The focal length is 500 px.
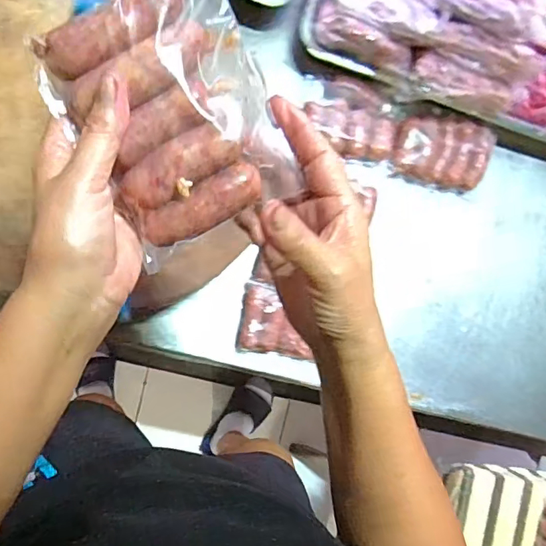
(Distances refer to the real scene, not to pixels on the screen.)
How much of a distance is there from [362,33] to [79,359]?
54.9cm

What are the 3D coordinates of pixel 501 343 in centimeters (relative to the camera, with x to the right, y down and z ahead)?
(32.9, 10.9, 76.7)

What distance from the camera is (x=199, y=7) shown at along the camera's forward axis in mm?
314

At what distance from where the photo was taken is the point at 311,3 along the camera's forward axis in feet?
2.311

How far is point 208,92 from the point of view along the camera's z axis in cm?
31.0

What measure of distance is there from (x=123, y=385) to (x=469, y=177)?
0.901 metres

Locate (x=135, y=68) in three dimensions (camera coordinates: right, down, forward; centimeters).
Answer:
(-7.6, -10.7, 28.9)

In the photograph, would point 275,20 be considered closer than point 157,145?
No

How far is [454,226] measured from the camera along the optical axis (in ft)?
2.510

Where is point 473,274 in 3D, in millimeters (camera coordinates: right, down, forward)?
(284, 10, 771)

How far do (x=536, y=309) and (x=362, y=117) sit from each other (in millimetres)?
376

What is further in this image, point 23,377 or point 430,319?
point 430,319

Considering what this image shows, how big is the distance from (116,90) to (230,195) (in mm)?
83

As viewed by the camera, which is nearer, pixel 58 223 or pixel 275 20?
pixel 58 223

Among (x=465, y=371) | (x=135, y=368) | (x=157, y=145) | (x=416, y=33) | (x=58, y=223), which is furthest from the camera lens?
(x=135, y=368)

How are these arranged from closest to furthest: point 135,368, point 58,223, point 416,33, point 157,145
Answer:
point 58,223 → point 157,145 → point 416,33 → point 135,368

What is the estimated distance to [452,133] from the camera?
2.453ft

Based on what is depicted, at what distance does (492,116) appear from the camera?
73.2 cm

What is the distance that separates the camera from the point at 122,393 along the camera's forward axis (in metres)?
1.220

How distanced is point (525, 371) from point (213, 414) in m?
0.759

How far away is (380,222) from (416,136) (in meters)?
0.116

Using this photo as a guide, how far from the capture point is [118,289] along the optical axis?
0.960ft

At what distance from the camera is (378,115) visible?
725 millimetres
